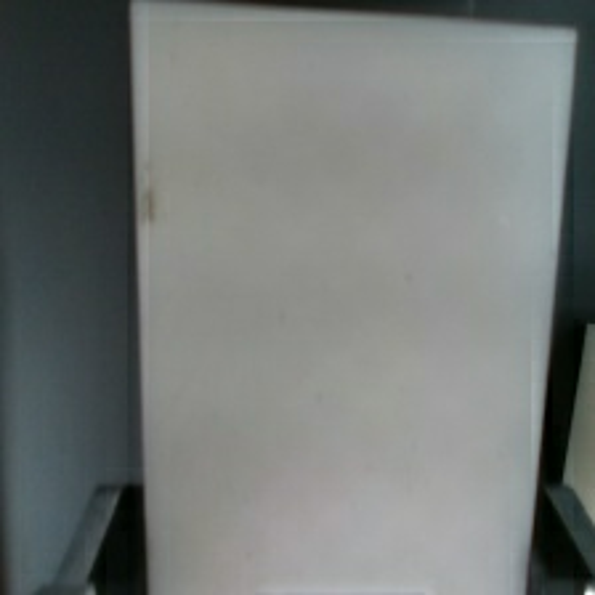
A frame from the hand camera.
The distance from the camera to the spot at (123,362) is 230 millimeters.
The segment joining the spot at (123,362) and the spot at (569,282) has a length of 250 millimeters.
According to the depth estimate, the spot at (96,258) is 219 millimeters from the camera.
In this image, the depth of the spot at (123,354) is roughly 229 millimeters.
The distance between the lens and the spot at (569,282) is 238 millimeters.
